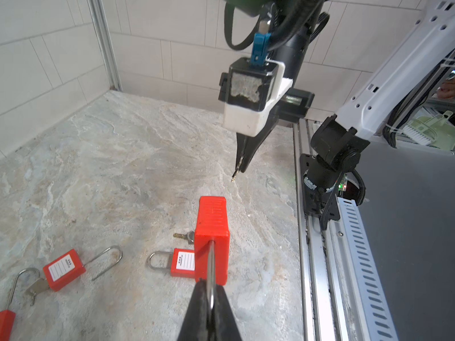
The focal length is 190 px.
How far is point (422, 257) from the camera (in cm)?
36.3
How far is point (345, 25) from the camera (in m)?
0.518
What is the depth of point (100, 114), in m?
0.641
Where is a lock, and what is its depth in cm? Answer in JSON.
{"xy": [211, 233], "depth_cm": 10.7}
